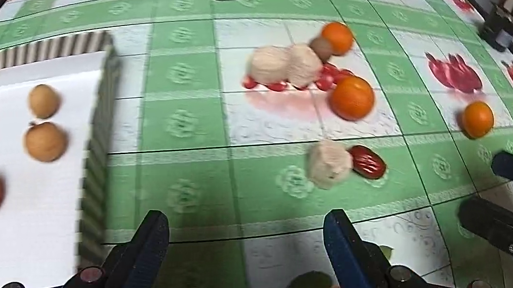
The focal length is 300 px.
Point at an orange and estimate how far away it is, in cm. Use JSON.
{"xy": [352, 99], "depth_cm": 19.5}
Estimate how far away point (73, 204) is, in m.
0.155
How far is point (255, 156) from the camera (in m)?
0.188
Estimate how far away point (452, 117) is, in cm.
22.8
